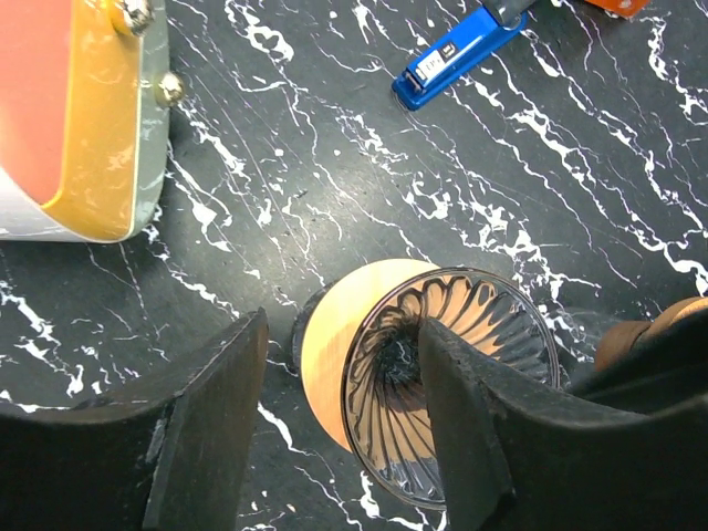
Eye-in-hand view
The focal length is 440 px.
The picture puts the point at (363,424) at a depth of 20.0 centimeters.
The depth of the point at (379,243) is 37.0 centimeters.
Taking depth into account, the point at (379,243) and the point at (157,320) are 18.8 centimeters apart.
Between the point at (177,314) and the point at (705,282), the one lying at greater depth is the point at (705,282).
